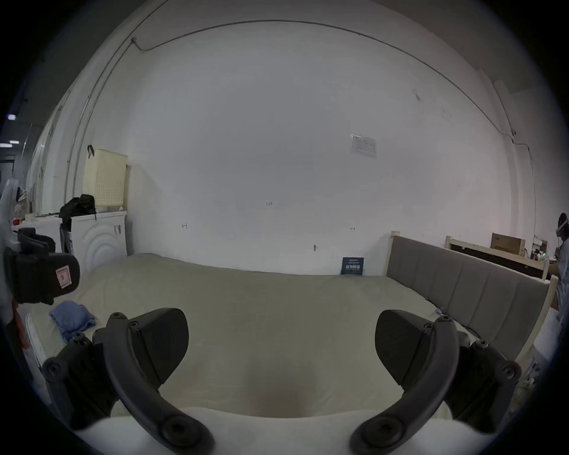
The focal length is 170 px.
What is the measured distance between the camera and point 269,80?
99.5cm

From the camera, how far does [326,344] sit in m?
0.454

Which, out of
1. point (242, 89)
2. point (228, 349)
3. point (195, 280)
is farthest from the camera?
point (242, 89)

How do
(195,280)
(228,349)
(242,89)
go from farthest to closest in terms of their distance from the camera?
(242,89)
(195,280)
(228,349)

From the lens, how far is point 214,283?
0.841 m

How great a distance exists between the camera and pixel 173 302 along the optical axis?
1.870ft

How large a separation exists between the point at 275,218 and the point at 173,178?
2.804ft

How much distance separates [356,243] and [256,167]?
2.900 feet

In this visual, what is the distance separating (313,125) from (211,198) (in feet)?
2.938

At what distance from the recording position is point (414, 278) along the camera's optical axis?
76.0cm

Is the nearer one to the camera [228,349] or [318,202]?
[228,349]

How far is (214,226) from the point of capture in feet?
3.667

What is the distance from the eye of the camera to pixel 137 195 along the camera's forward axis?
1.075 m

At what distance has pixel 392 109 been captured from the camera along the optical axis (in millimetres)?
1038

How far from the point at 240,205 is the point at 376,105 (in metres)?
1.397

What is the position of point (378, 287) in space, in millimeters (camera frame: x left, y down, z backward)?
(-567, 358, -875)

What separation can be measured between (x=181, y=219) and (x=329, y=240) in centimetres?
110.0

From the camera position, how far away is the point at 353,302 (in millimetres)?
722

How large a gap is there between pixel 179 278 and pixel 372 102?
6.265ft

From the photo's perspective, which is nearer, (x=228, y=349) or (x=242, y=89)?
(x=228, y=349)

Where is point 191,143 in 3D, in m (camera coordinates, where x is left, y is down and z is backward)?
(0.708, -0.636, -1.045)

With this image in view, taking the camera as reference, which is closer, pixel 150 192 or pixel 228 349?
pixel 228 349

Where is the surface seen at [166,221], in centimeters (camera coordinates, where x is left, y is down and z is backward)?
(92.2, -4.8, -110.6)
